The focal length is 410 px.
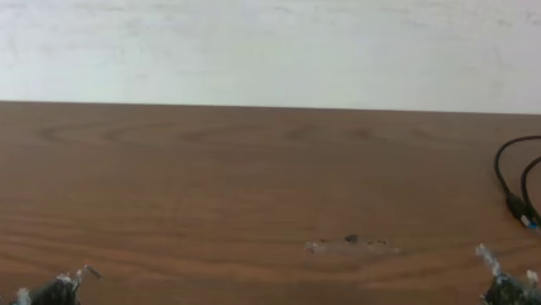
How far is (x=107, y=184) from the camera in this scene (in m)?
0.439

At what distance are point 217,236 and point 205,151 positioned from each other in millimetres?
158

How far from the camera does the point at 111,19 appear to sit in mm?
575

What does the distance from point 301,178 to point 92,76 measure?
0.372 m

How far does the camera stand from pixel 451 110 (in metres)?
0.617

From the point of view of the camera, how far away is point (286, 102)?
24.53 inches

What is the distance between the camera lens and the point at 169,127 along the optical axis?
0.562m

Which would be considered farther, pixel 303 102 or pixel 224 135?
pixel 303 102

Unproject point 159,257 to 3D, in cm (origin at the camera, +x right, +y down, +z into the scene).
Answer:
(-9.5, 8.9, 34.3)

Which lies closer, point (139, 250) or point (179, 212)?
point (139, 250)

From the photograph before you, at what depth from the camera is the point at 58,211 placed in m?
0.398

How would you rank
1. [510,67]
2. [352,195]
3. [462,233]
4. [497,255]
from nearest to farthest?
1. [497,255]
2. [462,233]
3. [352,195]
4. [510,67]

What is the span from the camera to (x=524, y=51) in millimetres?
570

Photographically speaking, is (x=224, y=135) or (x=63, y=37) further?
(x=63, y=37)

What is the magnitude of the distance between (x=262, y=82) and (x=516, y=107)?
0.381 metres

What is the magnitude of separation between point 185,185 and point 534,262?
1.097 ft

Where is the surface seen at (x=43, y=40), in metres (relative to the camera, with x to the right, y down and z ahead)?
(-0.328, -0.160, 0.593)

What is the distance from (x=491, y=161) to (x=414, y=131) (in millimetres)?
105

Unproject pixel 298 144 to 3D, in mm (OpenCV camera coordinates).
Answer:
(36, -10, 524)

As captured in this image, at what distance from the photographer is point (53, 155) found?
0.493 metres

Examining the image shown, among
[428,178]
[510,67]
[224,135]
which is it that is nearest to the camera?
[428,178]

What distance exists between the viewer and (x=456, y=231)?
37.5cm

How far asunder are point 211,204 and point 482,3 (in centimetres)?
44.1
